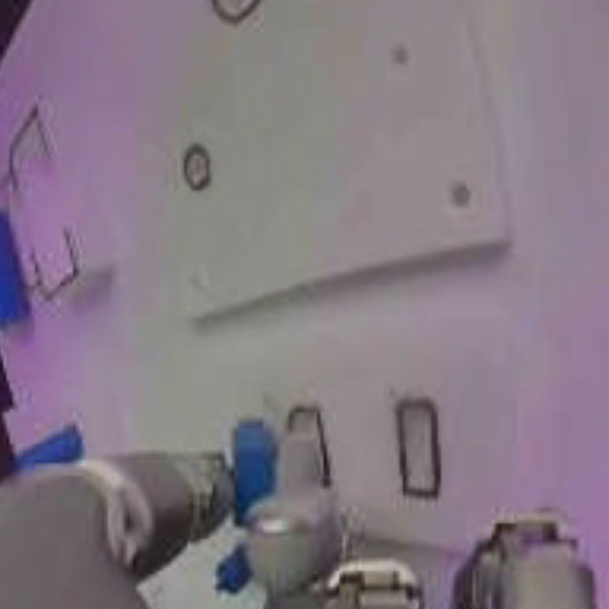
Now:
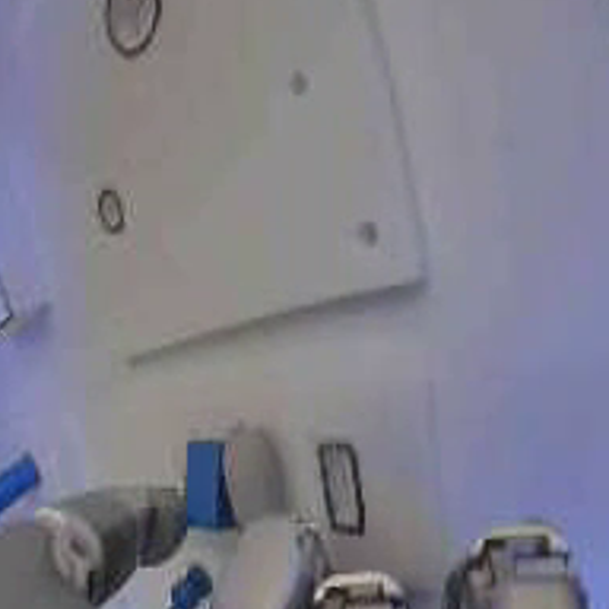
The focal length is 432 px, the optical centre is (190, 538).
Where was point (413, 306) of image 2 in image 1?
[499, 267]
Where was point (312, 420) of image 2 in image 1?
[391, 380]
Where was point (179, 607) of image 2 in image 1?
[225, 585]
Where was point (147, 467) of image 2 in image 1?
[202, 433]
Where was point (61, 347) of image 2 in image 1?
[123, 310]
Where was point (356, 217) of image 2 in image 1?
[450, 178]
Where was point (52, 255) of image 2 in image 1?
[124, 214]
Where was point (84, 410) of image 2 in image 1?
[140, 376]
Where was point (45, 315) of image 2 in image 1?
[109, 278]
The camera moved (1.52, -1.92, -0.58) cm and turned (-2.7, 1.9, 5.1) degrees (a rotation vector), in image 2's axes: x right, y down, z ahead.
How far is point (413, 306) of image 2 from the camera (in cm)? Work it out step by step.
Same point in image 1: (499, 267)
Lens distortion: too large to triangulate
Depth ≈ 8.9 cm
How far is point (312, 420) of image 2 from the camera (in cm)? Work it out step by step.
Same point in image 1: (391, 380)
Lens distortion: too large to triangulate
Depth ≈ 11.6 cm
